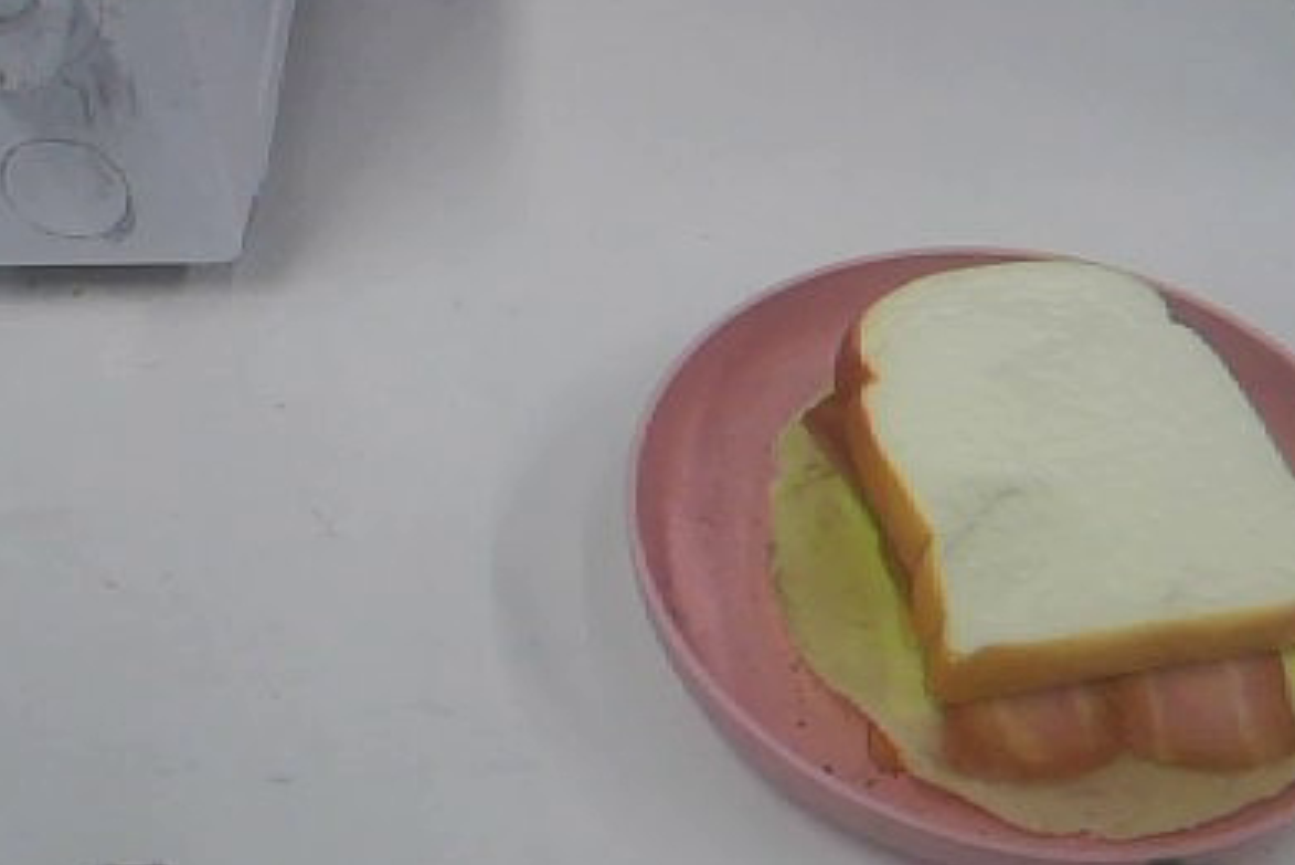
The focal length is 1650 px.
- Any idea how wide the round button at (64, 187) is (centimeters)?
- 4 cm wide.
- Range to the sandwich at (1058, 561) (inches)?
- Looks like 16 in.
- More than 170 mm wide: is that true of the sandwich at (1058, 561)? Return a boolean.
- False
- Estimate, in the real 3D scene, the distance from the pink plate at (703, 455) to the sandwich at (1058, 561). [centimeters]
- Somewhere around 12 cm.
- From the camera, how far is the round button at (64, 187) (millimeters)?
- The depth is 483 mm.
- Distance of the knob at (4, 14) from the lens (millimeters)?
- 423 mm or so.
